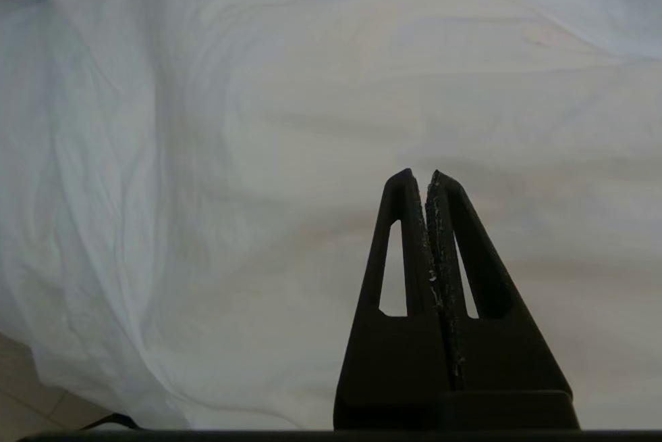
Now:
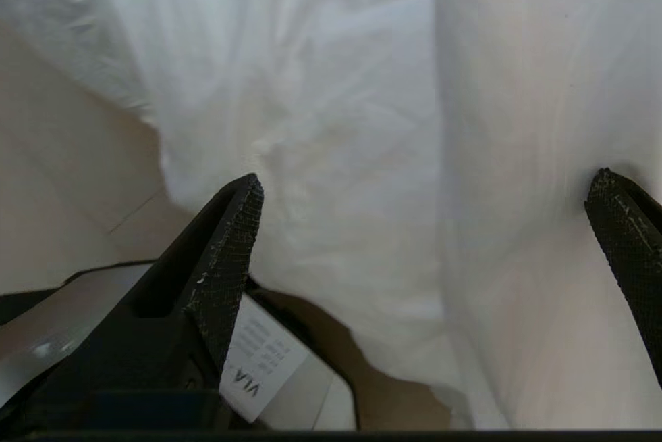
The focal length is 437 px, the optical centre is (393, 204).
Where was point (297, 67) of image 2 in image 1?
[54, 253]
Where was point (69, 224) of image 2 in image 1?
[2, 421]
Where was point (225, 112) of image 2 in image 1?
[18, 303]
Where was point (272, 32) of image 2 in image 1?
[28, 231]
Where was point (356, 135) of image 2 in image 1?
[110, 293]
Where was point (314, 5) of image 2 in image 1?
[51, 201]
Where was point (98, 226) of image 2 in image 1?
[34, 413]
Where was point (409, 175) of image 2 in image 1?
[155, 313]
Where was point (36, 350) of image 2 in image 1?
out of view
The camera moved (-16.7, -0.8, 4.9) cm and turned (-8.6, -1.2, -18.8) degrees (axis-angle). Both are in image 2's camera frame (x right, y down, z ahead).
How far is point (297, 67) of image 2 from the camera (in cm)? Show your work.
Same point in image 1: (54, 253)
Lens distortion: small
With the camera's turn undone = (54, 253) rotated by (8.6, 1.2, 18.8) degrees = (77, 78)
Parallax in x = 77 − 297 = -220 px
Pixels from centre = 77 − 393 = -316 px
Depth = (focal length × move right − pixels from centre × move ahead) ÷ parallax = (437 × (-16.7) − (-316) × 4.9) ÷ (-220) = (-7297.9 − (-1548.4)) ÷ (-220) = -5749.5 ÷ (-220) = 26.1 cm
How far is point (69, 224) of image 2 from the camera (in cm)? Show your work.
Same point in image 1: (2, 421)
Lens distortion: small
With the camera's turn undone = (2, 421) rotated by (8.6, 1.2, 18.8) degrees = (-3, 217)
Parallax in x = -3 − 69 = -72 px
Pixels from centre = -3 − 393 = -396 px
Depth = (focal length × move right − pixels from centre × move ahead) ÷ parallax = (437 × (-16.7) − (-396) × 4.9) ÷ (-72) = (-7297.9 − (-1940.4)) ÷ (-72) = -5357.5 ÷ (-72) = 74.4 cm
